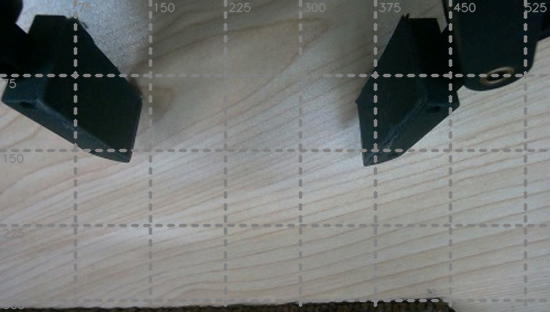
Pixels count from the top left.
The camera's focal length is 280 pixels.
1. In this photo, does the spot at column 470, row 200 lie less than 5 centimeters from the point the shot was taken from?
No
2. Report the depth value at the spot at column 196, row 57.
9.4 centimeters
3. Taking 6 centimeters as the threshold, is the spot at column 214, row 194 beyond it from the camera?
Yes
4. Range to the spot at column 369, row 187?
11.6 centimeters
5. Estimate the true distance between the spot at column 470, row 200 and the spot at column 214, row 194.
10.9 centimeters
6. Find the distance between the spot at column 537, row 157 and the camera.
10.9 centimeters
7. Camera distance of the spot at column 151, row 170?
11.3 centimeters
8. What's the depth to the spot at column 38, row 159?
11.1 centimeters
